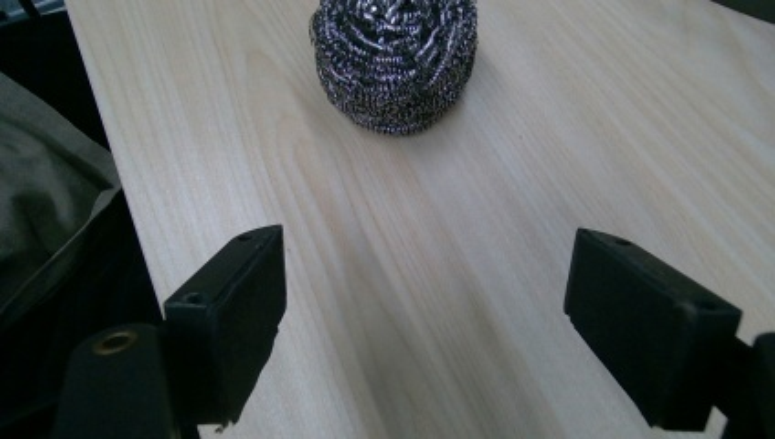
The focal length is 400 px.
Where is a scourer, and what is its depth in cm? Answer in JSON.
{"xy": [393, 59], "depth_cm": 12.6}
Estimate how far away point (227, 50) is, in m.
0.175
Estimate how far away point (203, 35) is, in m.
0.178
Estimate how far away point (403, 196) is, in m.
0.153
